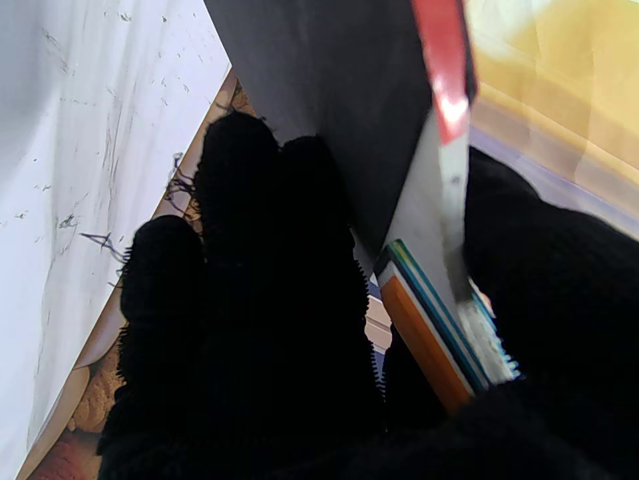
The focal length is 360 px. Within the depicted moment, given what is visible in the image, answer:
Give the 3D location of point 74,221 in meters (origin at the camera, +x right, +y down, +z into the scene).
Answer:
(-0.191, -0.015, 0.290)

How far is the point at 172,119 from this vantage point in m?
0.356

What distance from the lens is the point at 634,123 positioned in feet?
1.636

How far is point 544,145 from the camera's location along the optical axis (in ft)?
1.657

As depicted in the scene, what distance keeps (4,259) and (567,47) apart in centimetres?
67.3

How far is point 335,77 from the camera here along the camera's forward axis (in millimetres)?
78

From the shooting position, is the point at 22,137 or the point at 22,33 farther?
the point at 22,137

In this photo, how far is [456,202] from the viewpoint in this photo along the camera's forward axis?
6.6 centimetres

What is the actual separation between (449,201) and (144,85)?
29.5 centimetres

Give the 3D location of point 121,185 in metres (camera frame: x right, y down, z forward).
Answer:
(-0.175, -0.048, 0.329)

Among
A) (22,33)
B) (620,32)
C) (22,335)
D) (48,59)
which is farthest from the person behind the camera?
(620,32)

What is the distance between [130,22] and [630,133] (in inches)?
24.69

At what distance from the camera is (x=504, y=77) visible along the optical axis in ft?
1.647

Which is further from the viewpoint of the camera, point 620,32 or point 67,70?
point 620,32

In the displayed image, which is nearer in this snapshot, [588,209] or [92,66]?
[92,66]

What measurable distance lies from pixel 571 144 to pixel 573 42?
143 millimetres

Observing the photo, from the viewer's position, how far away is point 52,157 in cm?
23.6

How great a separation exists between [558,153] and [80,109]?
0.565 m

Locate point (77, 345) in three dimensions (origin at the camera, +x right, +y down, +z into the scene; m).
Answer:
(-0.263, 0.115, 0.405)

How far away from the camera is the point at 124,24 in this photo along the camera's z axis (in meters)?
0.236

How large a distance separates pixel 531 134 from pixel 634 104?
0.512 ft

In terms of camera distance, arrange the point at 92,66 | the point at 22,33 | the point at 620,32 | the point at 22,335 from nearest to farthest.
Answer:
the point at 22,33, the point at 92,66, the point at 22,335, the point at 620,32

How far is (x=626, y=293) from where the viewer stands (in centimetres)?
5.1
